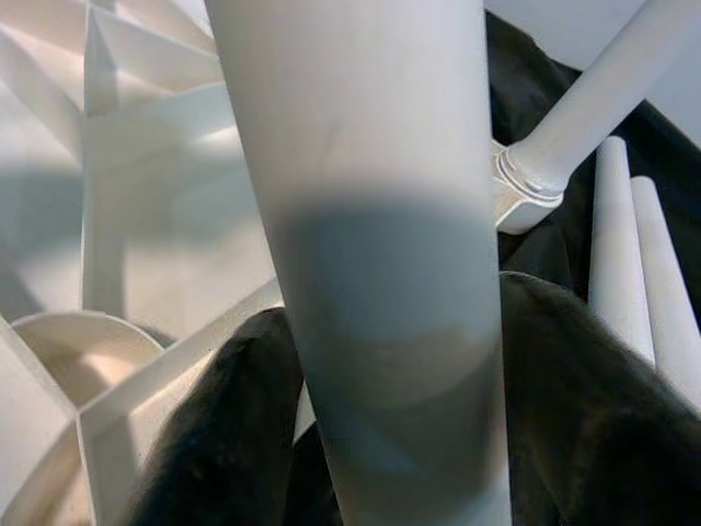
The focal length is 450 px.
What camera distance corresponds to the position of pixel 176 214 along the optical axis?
269 mm

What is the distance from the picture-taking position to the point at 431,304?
0.07 m

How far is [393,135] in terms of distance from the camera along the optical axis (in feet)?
0.20

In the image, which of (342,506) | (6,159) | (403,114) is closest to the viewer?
(403,114)

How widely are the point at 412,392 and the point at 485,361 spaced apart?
0.55 inches

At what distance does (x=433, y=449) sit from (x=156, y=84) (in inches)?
13.26

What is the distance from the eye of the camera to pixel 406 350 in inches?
2.68

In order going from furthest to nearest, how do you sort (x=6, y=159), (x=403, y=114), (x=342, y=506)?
(x=6, y=159) → (x=342, y=506) → (x=403, y=114)

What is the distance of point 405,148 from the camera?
0.201ft

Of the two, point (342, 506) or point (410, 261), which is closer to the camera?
point (410, 261)

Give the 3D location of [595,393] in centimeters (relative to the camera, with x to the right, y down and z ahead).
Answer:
(3.3, 1.8, 6.0)

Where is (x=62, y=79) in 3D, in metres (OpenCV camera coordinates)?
(-0.183, -0.113, 0.281)

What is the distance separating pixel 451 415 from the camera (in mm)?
74

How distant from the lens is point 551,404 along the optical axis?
0.07 m

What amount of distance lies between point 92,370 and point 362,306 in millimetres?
174

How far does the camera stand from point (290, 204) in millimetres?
65

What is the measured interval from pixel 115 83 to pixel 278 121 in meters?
0.31

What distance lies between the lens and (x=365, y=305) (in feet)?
0.22

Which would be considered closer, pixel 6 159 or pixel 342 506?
pixel 342 506

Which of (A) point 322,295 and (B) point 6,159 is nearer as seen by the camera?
(A) point 322,295

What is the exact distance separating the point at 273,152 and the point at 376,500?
0.06 m

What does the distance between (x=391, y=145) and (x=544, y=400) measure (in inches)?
1.73

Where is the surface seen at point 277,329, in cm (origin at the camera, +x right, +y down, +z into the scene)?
(-1.4, 1.4, 8.4)
